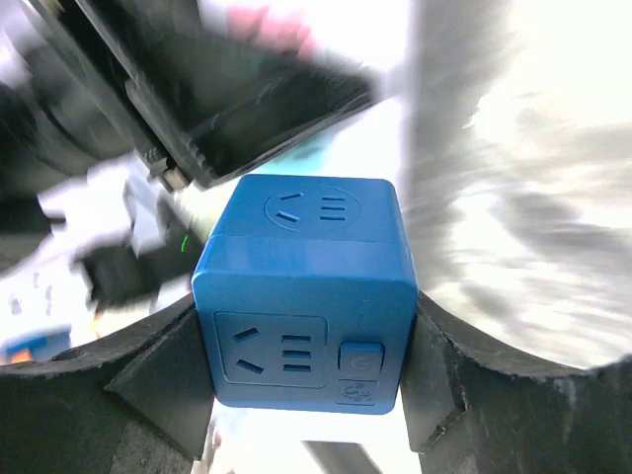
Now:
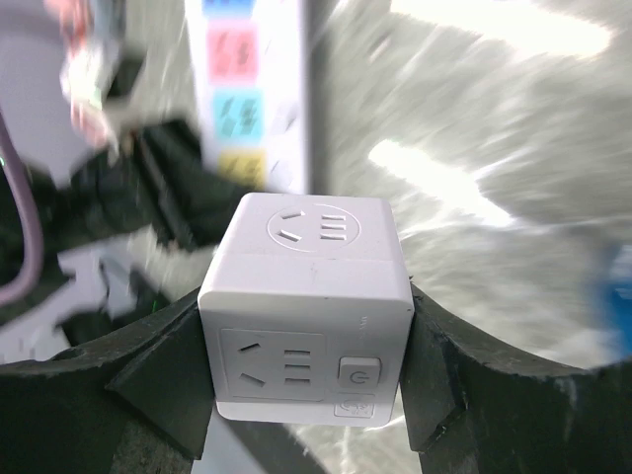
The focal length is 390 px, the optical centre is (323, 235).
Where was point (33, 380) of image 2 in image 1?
on the gripper
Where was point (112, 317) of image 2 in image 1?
[137, 252]
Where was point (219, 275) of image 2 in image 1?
moved
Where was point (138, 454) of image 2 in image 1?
on the gripper
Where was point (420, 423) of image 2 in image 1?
on the gripper
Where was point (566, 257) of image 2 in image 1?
out of view
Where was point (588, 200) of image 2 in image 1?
out of view
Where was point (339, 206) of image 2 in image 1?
moved
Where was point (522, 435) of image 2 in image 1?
on the gripper
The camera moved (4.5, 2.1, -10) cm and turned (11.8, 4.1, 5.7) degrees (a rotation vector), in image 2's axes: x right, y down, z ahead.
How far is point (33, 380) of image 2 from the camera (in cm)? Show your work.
Match in image 1: it moves with the camera, so can't triangulate
Depth ≈ 5.1 cm
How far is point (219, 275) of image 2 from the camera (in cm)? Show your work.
Match in image 1: it moved, so can't triangulate
Depth ≈ 11.0 cm
